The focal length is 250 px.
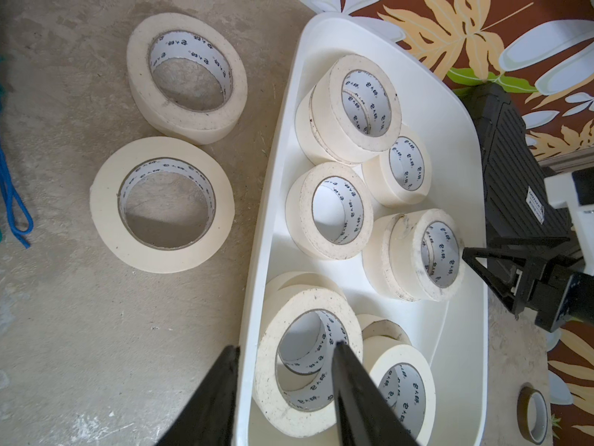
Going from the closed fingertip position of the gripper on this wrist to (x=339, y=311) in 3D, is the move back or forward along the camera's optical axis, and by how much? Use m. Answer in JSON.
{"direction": "forward", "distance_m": 0.153}

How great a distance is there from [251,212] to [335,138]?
0.415 ft

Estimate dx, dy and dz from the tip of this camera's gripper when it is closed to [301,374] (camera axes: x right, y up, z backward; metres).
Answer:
(0.007, -0.097, -0.164)

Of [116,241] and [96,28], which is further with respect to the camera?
[96,28]

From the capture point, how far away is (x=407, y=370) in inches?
11.78

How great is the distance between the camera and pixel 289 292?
23.1 cm

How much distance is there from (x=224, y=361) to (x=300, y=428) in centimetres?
18.0

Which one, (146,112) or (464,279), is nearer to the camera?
(146,112)

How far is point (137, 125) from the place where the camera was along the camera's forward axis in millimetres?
247

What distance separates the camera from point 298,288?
23.6cm

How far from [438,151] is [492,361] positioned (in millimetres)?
395

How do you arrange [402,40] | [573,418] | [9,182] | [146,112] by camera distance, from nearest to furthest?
[9,182]
[146,112]
[402,40]
[573,418]

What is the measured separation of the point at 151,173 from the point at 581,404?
0.99 meters

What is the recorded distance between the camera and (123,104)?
0.24 m

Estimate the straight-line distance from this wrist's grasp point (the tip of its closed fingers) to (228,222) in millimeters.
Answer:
168

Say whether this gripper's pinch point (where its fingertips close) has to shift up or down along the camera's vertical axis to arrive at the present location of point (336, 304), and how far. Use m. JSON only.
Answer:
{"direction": "down", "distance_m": 0.026}

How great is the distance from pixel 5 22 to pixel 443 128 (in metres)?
0.53

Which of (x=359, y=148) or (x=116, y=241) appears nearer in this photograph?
(x=116, y=241)

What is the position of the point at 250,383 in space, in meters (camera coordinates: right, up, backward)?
(-0.035, -0.110, -0.184)

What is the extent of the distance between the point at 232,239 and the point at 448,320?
32.7 centimetres

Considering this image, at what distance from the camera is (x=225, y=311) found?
26.6 centimetres

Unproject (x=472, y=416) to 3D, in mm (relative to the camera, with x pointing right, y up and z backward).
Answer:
(215, -224, -318)

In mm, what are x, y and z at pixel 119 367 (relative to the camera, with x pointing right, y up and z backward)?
(-157, -120, -217)

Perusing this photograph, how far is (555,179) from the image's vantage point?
24.6 centimetres

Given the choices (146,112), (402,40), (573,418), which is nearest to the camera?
(146,112)

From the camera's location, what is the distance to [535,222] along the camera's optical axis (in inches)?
19.23

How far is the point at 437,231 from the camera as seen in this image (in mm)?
345
